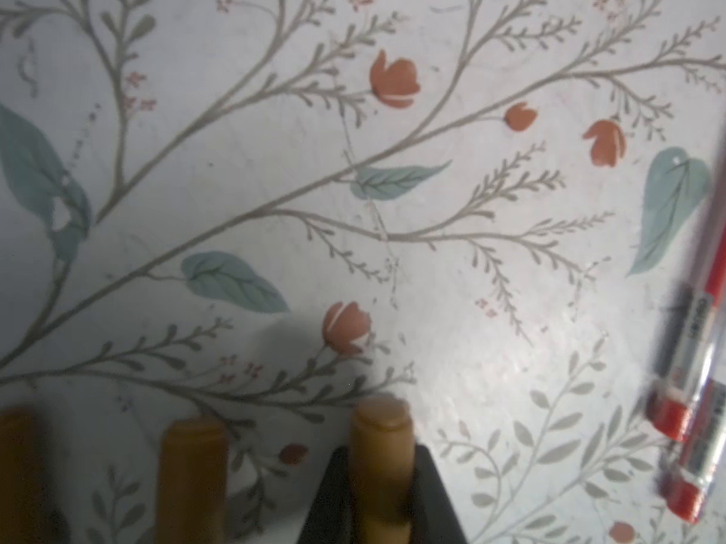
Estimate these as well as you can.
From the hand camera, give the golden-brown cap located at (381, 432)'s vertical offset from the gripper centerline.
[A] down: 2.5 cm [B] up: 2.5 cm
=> [B]
